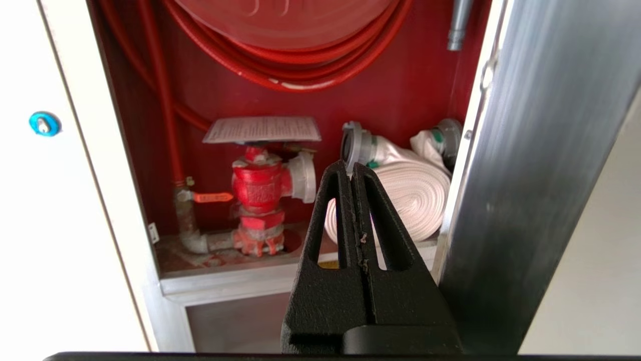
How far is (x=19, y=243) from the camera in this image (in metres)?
0.747

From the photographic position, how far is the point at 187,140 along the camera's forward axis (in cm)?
65.2

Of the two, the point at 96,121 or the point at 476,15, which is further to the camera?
the point at 476,15

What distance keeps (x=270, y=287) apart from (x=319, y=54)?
0.471 m

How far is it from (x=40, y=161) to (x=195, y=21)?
0.490 m

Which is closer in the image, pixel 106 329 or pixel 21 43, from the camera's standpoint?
pixel 21 43

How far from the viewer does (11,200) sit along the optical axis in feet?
2.311

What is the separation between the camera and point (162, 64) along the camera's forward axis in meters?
0.539

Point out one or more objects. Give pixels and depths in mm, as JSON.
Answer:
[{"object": "inspection card", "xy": [261, 130], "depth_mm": 579}, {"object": "white rolled hose", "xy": [405, 195], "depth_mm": 696}, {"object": "red valve", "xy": [258, 187], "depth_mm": 623}]

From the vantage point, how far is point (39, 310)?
0.825 meters

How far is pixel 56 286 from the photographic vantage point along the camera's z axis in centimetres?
81.1

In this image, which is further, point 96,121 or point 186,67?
point 186,67

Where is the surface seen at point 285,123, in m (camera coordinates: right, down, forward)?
(-0.074, -0.111, 0.625)

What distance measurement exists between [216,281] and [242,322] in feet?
0.422

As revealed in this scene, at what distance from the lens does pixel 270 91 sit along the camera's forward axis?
661mm

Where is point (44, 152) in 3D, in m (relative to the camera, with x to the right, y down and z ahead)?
(-0.591, -0.061, 0.677)

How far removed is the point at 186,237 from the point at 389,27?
56.8cm

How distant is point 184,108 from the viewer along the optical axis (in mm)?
630
